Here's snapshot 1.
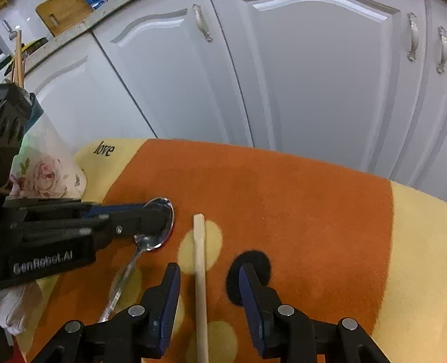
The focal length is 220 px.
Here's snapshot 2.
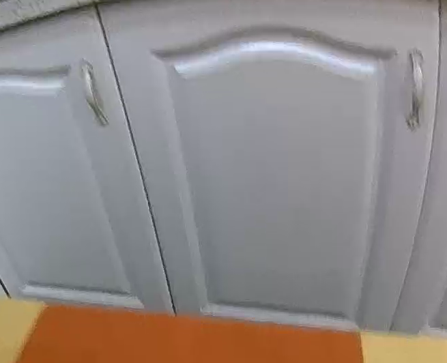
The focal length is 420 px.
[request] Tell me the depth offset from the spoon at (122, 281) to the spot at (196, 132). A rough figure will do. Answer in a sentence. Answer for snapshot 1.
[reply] Relative to the spoon at (122, 281), the spot at (196, 132) is further back by 65cm.
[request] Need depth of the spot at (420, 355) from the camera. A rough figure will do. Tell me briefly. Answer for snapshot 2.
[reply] Measured from the camera, the spot at (420, 355) is 26cm away.
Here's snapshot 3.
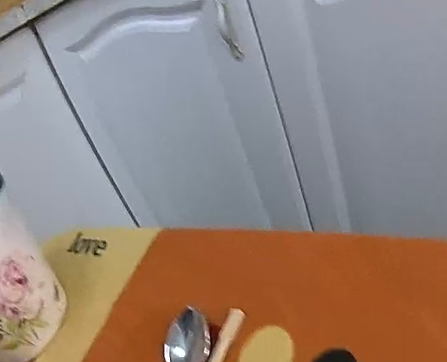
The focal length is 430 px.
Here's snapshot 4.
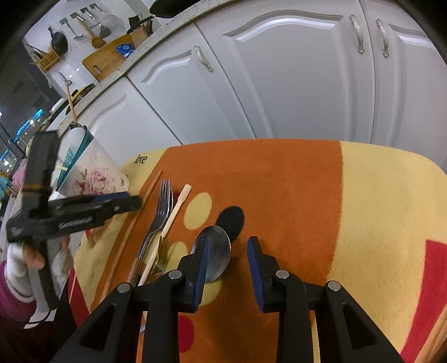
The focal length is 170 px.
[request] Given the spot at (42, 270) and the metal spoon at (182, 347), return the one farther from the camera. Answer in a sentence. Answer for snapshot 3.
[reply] Between the spot at (42, 270) and the metal spoon at (182, 347), the greater distance from the camera belongs to the spot at (42, 270).
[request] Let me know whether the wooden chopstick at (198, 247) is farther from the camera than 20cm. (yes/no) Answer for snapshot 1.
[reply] No.
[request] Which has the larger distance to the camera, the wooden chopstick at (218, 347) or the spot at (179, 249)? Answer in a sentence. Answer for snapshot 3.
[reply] Out of the wooden chopstick at (218, 347) and the spot at (179, 249), the one further from the camera is the spot at (179, 249).
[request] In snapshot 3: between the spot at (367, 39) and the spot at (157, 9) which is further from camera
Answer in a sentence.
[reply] Given the spot at (367, 39) and the spot at (157, 9), the farther one from the lens is the spot at (157, 9).
